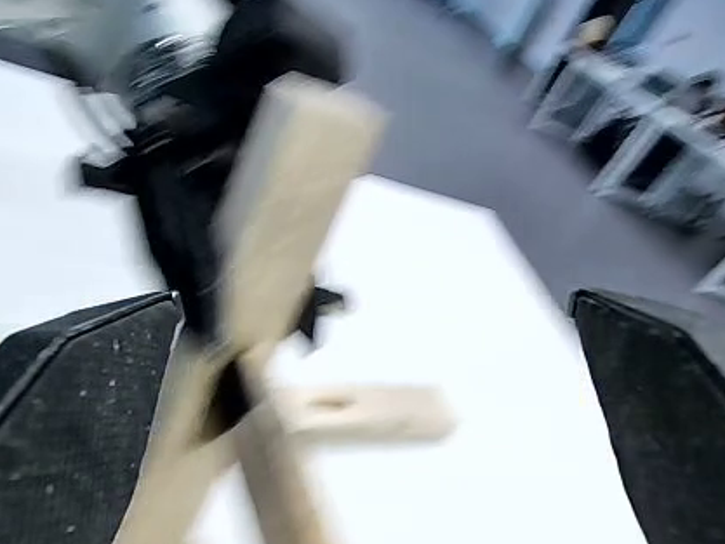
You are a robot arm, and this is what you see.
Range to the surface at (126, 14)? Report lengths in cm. It's about 24.3 cm away.
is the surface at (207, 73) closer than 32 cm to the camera yes
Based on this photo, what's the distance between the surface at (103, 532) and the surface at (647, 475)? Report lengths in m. Roughly 0.076 m.
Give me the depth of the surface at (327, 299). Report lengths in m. I'd say 0.236 m.
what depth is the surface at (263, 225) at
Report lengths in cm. Roughly 16.3 cm from the viewpoint.
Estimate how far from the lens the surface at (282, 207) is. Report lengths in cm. Roughly 16.4 cm.
